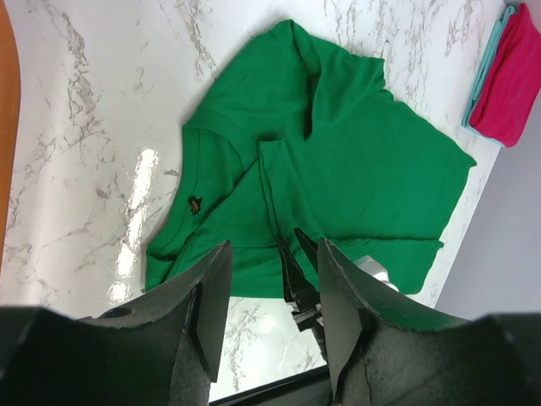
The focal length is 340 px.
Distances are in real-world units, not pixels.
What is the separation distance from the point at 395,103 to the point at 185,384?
471 millimetres

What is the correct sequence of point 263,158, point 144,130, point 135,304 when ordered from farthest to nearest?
point 263,158, point 144,130, point 135,304

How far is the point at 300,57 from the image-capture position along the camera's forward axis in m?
0.349

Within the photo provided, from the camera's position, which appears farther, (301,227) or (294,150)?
(301,227)

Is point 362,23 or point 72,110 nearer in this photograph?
point 72,110

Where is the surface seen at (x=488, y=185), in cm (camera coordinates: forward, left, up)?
(83.1, -55.2, 4.3)

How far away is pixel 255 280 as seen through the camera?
16.69 inches

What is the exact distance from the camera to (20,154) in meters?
0.247

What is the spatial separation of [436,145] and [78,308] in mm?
572

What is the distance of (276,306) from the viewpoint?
18.64 inches

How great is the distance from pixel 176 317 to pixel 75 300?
291 mm

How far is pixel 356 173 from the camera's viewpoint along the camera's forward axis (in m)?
0.476

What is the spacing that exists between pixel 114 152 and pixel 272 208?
0.182 metres

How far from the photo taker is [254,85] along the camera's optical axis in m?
0.331

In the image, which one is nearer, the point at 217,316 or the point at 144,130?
the point at 217,316

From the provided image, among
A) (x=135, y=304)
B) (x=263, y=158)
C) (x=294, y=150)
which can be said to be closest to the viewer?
(x=135, y=304)

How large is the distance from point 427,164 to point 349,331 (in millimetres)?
569

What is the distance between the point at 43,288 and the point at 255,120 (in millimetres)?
245

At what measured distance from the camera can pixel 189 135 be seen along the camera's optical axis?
314 millimetres

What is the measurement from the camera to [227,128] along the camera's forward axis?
32.5 centimetres

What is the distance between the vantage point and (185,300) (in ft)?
0.264

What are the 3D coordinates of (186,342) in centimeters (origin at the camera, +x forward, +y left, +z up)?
(7.6, 1.9, -3.2)

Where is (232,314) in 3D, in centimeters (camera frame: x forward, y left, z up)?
(42.7, 4.9, -14.2)
